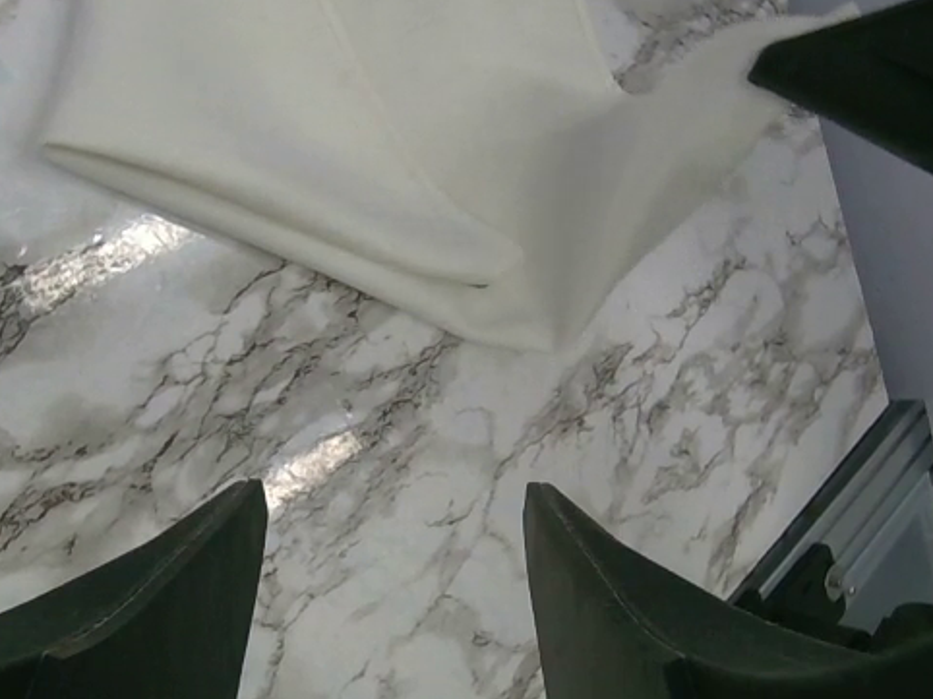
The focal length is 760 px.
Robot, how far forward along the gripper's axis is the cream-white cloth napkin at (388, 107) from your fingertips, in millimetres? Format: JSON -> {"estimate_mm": 267}
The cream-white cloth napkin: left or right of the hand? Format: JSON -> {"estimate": "left"}
